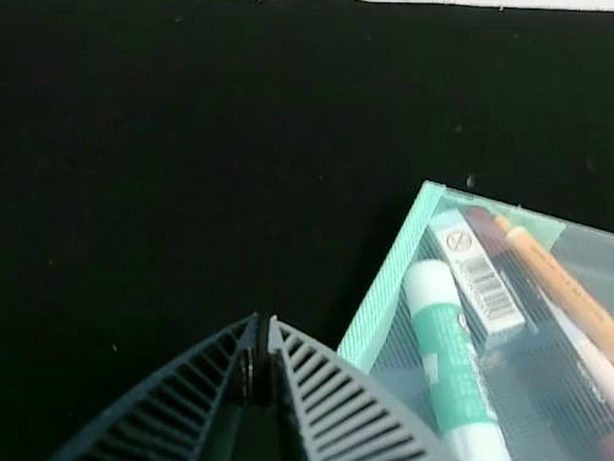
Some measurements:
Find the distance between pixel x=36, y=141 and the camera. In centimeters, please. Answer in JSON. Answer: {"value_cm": 34.9}
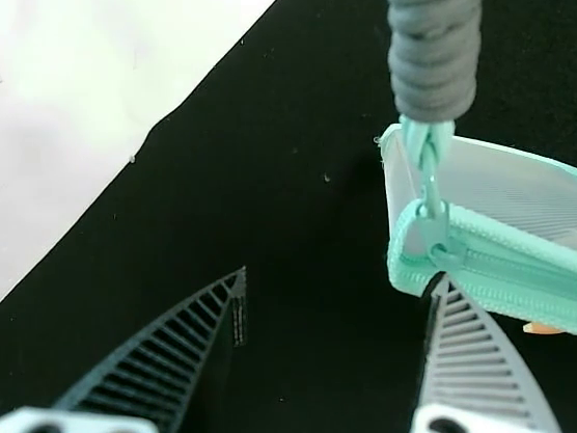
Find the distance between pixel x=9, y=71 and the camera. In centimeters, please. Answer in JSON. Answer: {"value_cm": 37.0}
